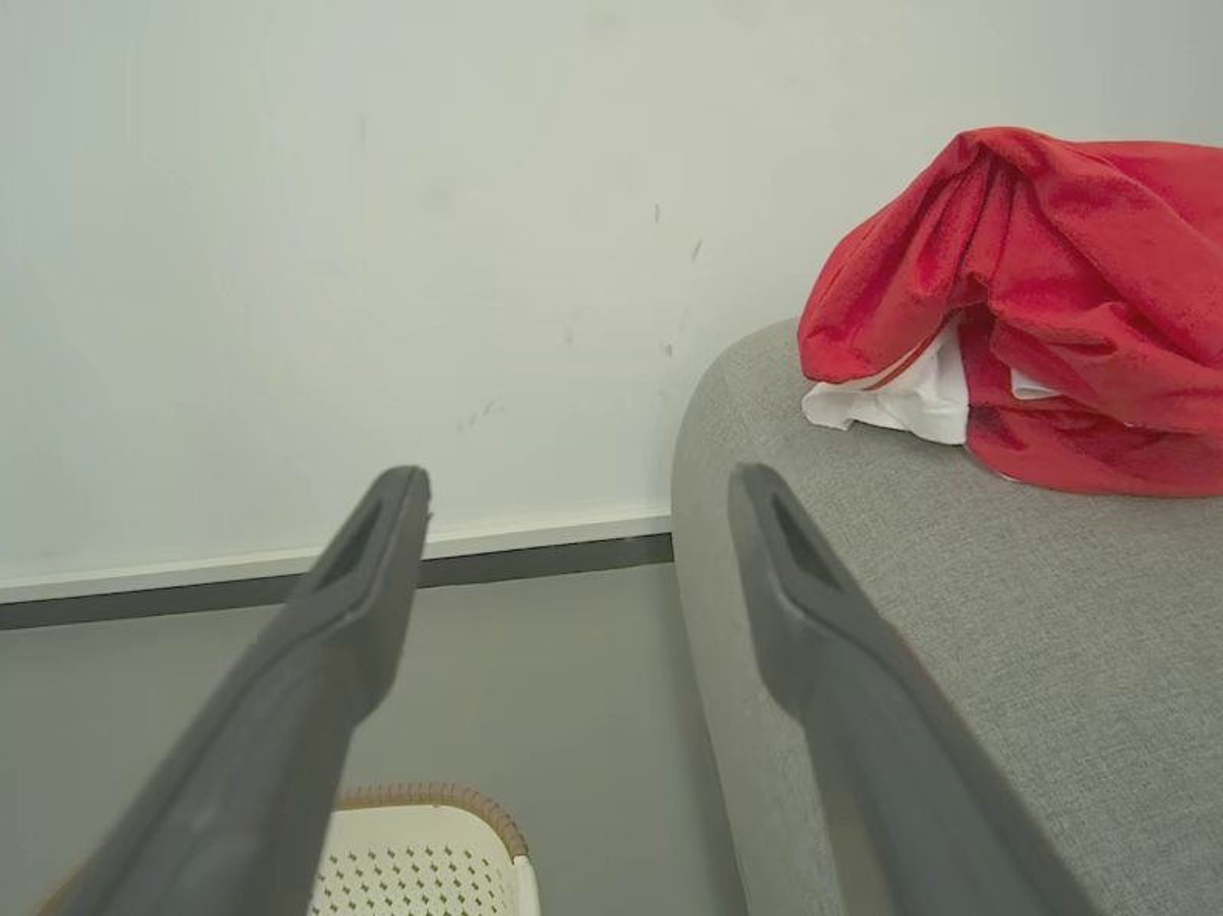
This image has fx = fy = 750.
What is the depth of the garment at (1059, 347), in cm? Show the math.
Physical size: about 13.8 cm
Opposite edges: (1047, 485), (1079, 145)
Size in pixels = sqrt((1079 - 1047)^2 + (485 - 145)^2) = 342 px
Distance from the camera = focal length * physical size / size in pixels = 750 * 13.8 / 342 = 30.3 cm
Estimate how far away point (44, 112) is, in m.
0.579
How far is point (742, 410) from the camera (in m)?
0.467
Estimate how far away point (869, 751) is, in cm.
6.8
